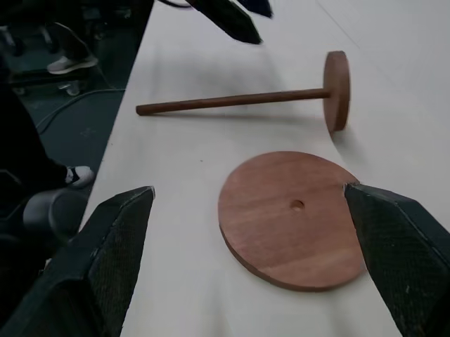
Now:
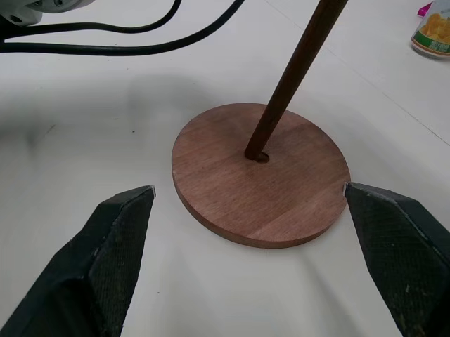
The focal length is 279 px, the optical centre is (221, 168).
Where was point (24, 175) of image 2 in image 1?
[119, 181]
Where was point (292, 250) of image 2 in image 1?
[299, 294]
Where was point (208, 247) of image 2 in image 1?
[228, 269]
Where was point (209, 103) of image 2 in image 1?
[269, 147]
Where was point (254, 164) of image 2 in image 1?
[288, 209]
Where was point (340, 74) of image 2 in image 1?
[417, 134]
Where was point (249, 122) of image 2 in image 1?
[298, 170]
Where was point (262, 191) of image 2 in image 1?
[287, 234]
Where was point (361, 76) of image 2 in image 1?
[443, 138]
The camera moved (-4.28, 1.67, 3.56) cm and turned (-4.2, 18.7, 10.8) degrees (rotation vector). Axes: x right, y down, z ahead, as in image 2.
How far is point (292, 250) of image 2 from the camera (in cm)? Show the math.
Same point in image 1: (299, 294)
Lens distortion: small
Corrected for the turn = (299, 294) rotated by (4.2, -18.7, -10.8) degrees = (224, 258)
Parallax in x = 224 - 292 = -68 px
Pixels from centre = 224 - 221 = 3 px
Depth = (focal length * move right - pixels from centre * move ahead) / parallax = (279 * (-4.28) - 3 * 3.56) / (-68) = (-1194.12 - 10.68) / (-68) = -1204.8 / (-68) = 17.7 cm
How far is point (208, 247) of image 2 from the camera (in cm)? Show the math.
Same point in image 1: (228, 269)
Lens distortion: small
Corrected for the turn = (228, 269) rotated by (4.2, -18.7, -10.8) degrees = (153, 255)
Parallax in x = 153 - 208 = -55 px
Pixels from centre = 153 - 221 = -68 px
Depth = (focal length * move right - pixels from centre * move ahead) / parallax = (279 * (-4.28) - (-68) * 3.56) / (-55) = (-1194.12 - (-242.08)) / (-55) = -952.04 / (-55) = 17.3 cm
